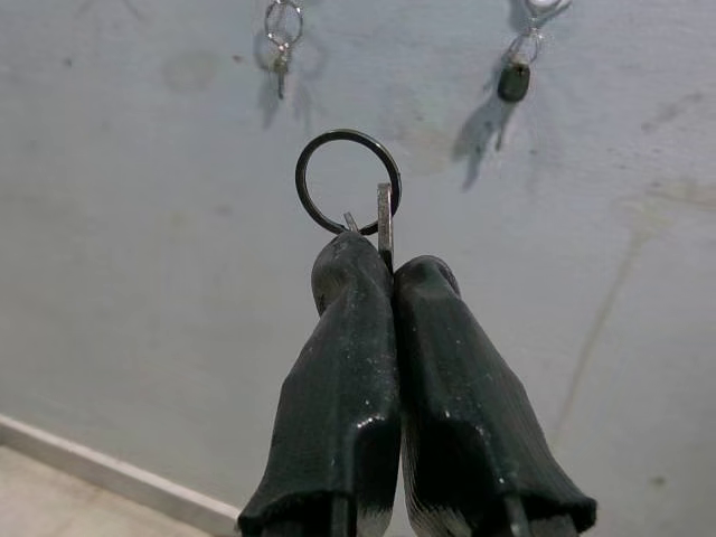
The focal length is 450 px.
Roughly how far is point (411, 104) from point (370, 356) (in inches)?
17.44

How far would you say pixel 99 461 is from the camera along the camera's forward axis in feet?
2.91

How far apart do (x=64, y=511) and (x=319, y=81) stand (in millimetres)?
917

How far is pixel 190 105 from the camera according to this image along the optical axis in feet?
1.81

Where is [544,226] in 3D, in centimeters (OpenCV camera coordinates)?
(19.0, -3.7, 46.3)

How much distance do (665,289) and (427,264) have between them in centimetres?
45.7

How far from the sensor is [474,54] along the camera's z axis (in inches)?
17.01

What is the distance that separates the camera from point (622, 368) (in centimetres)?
48.5

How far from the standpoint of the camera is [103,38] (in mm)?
564

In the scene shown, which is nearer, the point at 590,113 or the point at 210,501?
the point at 590,113

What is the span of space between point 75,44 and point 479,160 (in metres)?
0.53

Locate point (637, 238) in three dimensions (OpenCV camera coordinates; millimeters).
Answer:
(271, -23, 439)

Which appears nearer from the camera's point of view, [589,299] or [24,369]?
[589,299]

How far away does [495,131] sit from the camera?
17.66 inches

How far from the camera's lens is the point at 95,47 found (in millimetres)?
573

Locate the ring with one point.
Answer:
[348, 181]

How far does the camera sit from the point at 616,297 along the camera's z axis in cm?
46.3

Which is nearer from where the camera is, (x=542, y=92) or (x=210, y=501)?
(x=542, y=92)
